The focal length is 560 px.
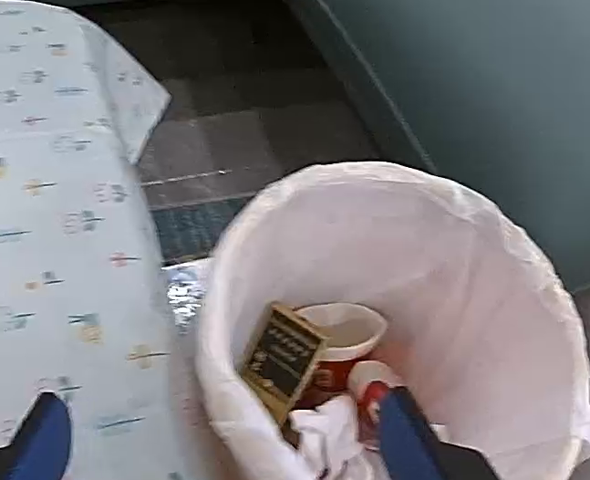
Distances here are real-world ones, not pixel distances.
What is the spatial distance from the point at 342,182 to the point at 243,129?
2.300 feet

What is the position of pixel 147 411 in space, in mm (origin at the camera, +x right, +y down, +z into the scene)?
(-74, 88, 271)

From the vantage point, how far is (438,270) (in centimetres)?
42.4

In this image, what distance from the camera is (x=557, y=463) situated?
287 mm

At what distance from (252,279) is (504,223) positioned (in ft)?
0.593

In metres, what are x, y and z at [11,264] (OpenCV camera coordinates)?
(-0.165, 0.014, 0.299)

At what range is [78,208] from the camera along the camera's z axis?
1.086ft

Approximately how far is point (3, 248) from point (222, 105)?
80.0 centimetres

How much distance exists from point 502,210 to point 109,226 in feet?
1.378

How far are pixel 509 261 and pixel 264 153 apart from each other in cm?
68.2

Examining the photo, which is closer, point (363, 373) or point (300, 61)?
point (363, 373)

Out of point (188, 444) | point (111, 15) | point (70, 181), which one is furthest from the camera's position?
point (111, 15)

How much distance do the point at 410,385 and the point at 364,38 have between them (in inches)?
18.65

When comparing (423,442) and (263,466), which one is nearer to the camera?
(423,442)

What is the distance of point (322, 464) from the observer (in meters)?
0.393

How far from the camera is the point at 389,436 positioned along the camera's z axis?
11.1 centimetres

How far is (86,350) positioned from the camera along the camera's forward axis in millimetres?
281

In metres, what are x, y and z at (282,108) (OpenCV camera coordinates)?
(-0.022, -0.259, 1.088)

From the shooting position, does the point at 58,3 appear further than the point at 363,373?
Yes

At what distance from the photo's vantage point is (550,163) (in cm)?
57.5

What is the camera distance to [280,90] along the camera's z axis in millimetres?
1117

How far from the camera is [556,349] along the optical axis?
1.144ft

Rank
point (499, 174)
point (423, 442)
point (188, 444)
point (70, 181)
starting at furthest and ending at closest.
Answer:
1. point (499, 174)
2. point (70, 181)
3. point (188, 444)
4. point (423, 442)
